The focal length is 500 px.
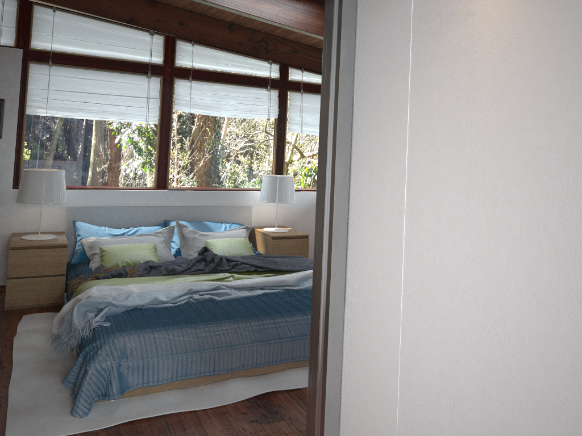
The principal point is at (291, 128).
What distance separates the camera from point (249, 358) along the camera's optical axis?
292 cm

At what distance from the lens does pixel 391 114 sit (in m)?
1.21

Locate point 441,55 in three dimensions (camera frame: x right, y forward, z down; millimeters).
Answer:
(325, 1072, -156)

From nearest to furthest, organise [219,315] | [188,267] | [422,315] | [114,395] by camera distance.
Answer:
1. [422,315]
2. [114,395]
3. [219,315]
4. [188,267]

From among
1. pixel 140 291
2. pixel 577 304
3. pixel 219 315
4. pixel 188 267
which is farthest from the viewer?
pixel 188 267

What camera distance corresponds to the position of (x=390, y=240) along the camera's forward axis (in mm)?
1183

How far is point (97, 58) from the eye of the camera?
4969mm

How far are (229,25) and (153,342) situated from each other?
374cm

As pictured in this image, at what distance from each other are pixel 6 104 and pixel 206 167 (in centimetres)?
201

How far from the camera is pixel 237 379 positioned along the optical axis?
2.87 metres

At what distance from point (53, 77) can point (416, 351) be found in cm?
459

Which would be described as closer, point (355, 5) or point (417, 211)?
point (417, 211)

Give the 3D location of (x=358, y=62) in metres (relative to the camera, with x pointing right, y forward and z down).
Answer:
(0.18, 1.35, -0.18)

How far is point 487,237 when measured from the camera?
93 centimetres

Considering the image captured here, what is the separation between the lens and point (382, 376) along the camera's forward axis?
1177 millimetres

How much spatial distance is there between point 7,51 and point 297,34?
2.95 metres

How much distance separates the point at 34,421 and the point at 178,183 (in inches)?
121

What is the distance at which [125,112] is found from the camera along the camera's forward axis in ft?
16.5

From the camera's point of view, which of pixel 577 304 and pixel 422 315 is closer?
pixel 577 304

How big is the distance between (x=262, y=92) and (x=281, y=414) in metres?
3.72

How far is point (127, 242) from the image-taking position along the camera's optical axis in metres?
4.37

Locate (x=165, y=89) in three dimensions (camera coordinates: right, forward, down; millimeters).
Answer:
(-1332, 5272, -406)

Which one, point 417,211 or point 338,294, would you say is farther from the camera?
point 338,294
